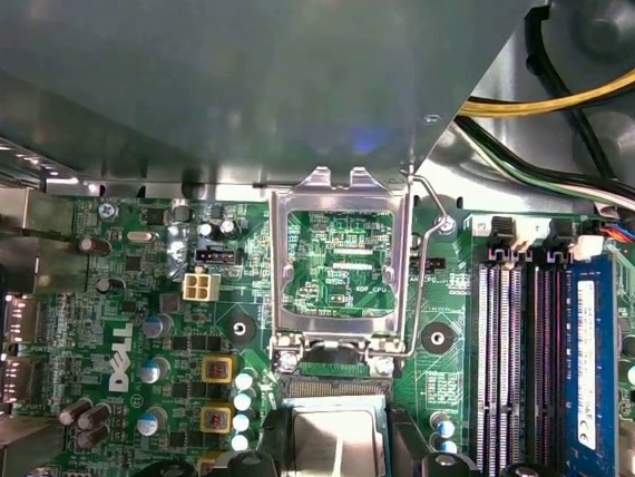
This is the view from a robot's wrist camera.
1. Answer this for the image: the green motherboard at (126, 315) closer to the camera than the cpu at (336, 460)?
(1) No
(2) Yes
1
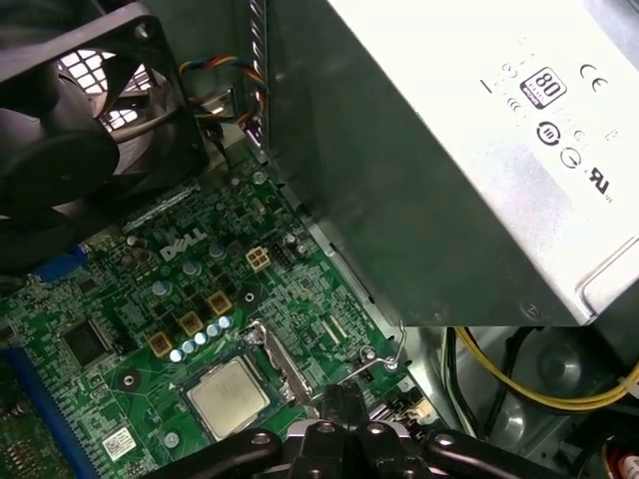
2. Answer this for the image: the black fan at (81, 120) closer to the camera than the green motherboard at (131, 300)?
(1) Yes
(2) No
1
